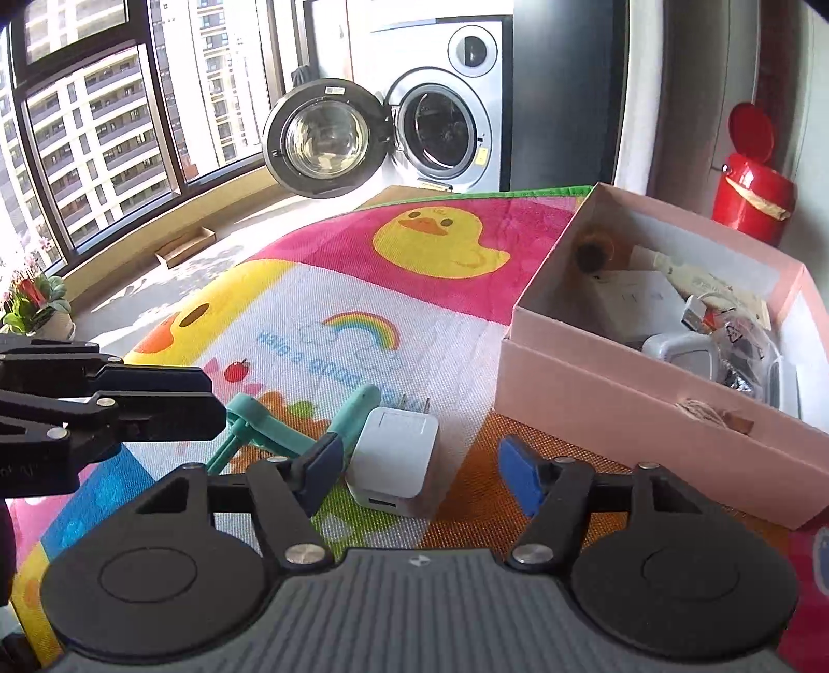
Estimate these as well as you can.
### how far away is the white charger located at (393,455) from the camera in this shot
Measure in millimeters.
About 163 millimeters from the camera.

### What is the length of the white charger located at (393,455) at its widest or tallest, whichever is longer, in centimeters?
close to 5 centimeters

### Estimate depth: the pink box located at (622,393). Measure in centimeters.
Looks like 15 centimeters.

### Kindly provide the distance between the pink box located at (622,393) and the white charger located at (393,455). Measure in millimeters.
102 millimeters or so.

